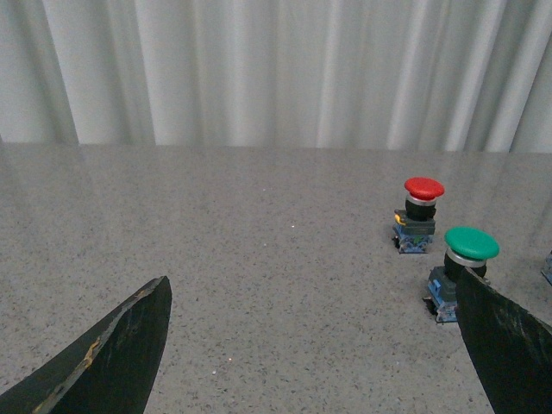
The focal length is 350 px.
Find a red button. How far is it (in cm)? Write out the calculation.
Position in the image: (423, 189)
Endpoints: (404, 185), (443, 192)
Span in pixels = √((443 - 404)² + (192 - 185)²) = 40 px
True span ≈ 3.7 cm
Distance from the camera = focal length · true span / span in pixels = 350 · 3.7 / 40 = 32.4 cm
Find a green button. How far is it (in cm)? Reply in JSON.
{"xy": [470, 241], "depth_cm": 26.3}
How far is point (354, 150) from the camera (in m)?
0.67
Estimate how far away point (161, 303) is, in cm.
9.1
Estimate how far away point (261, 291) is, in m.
0.32
